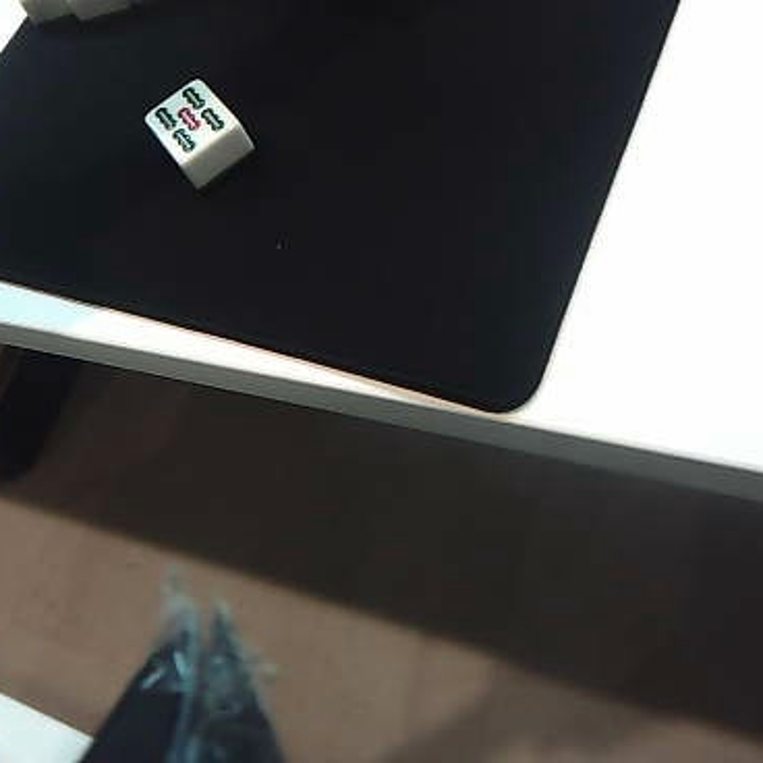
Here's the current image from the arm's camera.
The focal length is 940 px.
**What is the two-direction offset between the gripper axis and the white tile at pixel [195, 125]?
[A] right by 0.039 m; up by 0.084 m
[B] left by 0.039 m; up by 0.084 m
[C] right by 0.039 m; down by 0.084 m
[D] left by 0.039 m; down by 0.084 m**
[D]

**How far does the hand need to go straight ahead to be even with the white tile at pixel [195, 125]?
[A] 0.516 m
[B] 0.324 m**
[B]

